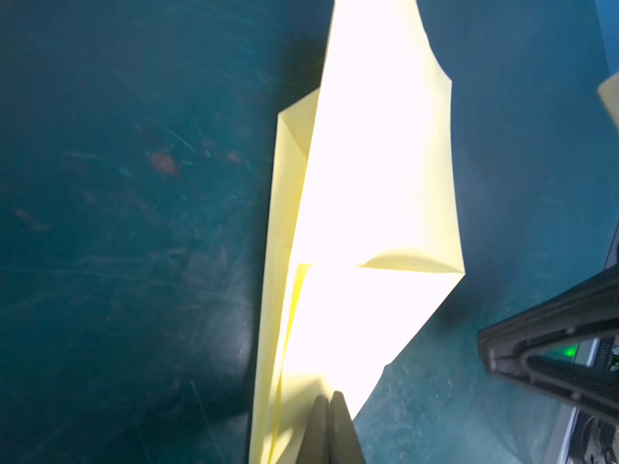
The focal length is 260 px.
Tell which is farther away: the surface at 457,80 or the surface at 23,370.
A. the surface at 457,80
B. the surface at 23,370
A
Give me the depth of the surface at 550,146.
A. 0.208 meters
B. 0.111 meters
A
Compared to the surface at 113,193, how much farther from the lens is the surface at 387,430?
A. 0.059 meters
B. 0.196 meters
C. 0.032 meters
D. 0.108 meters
C
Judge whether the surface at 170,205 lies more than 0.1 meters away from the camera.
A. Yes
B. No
B
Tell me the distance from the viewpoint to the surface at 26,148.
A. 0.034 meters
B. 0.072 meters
B
